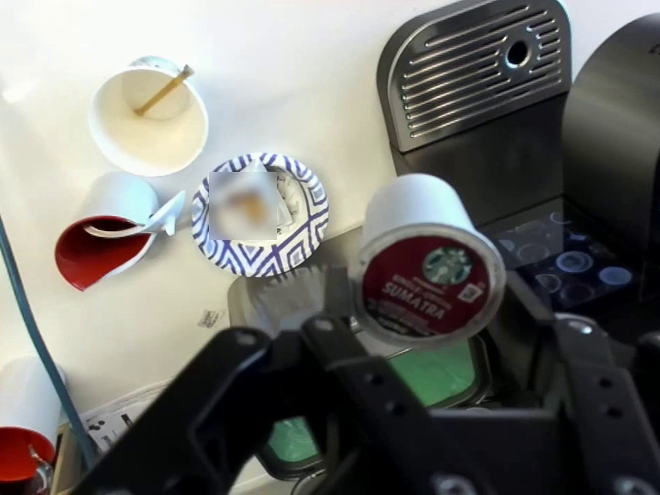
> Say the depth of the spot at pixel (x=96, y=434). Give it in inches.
It's roughly 27 in from the lens.
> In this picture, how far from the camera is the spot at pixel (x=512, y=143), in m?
Roughly 0.50 m from the viewpoint.
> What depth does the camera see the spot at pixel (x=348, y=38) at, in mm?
The depth is 505 mm.
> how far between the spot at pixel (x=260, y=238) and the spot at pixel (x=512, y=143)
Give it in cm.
29 cm
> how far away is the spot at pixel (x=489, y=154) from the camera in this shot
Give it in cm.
Maybe 49 cm.
